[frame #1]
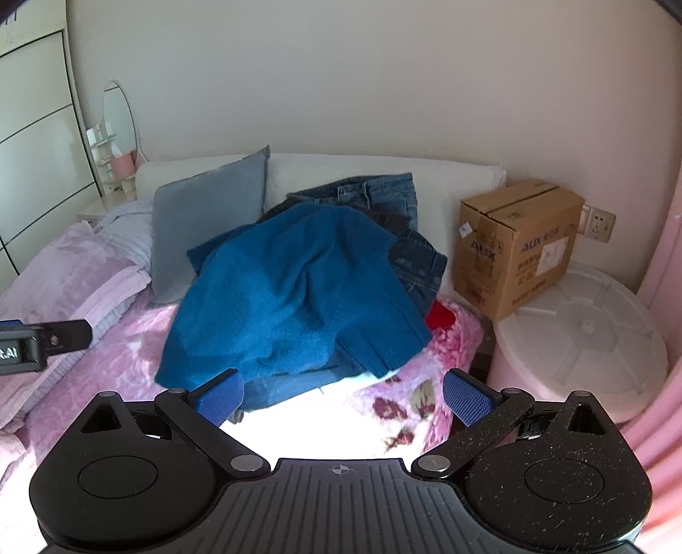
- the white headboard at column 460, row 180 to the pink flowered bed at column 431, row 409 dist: 48.0 centimetres
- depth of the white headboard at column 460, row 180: 63.0 centimetres
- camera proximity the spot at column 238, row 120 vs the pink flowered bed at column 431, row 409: The pink flowered bed at column 431, row 409
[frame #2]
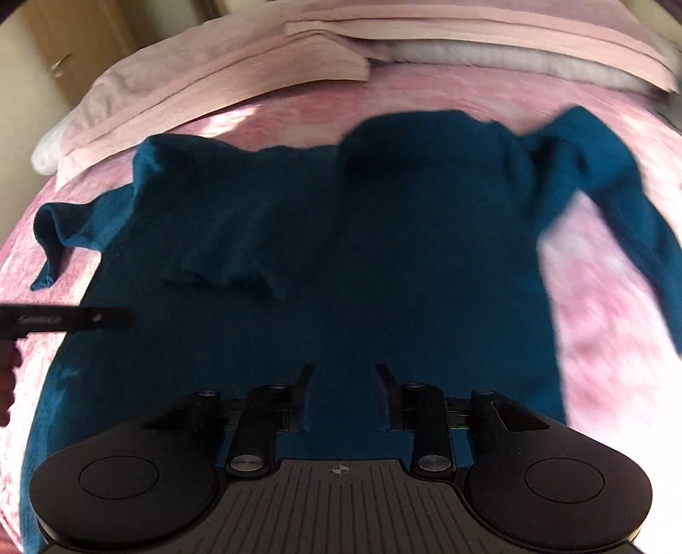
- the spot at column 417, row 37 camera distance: 37.1 centimetres
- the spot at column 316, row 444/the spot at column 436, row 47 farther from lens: The spot at column 436, row 47
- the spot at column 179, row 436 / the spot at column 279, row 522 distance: 3.5 centimetres
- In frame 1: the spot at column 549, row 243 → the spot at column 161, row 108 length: 135.6 centimetres
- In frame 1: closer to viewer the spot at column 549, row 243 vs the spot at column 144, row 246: The spot at column 549, row 243
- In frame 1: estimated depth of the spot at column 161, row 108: 93.8 centimetres
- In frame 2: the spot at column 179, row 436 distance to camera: 6.3 centimetres
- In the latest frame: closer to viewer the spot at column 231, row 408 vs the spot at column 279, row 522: The spot at column 279, row 522
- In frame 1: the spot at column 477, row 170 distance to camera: 63.1 centimetres
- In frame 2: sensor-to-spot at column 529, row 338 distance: 20.3 centimetres
